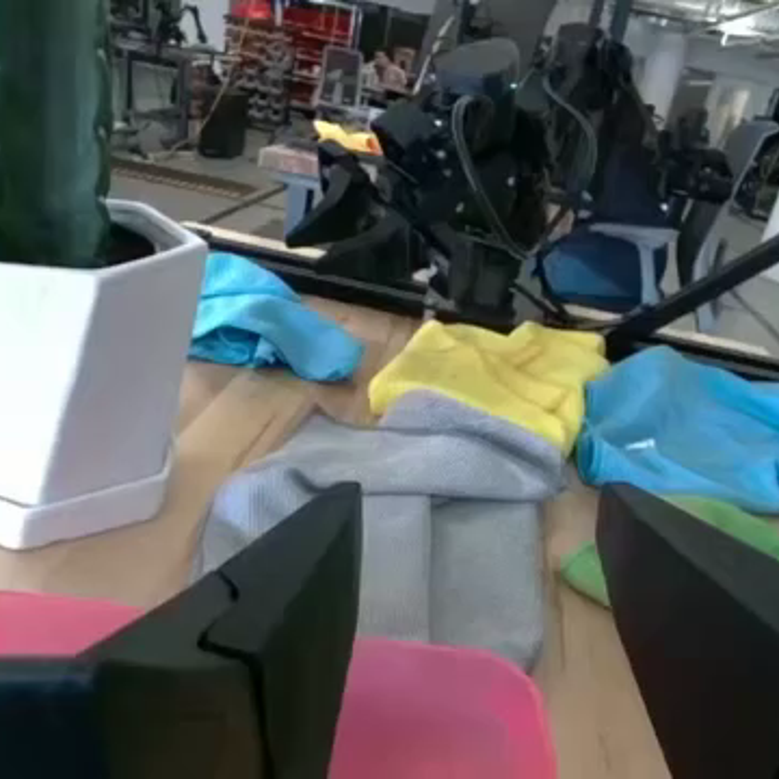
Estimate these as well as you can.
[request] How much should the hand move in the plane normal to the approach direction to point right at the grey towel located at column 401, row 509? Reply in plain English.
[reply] You'd move 0.026 m to the left and 0.135 m down.
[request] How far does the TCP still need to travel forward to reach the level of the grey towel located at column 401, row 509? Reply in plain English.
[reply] The grey towel located at column 401, row 509 is 0.245 m ahead.
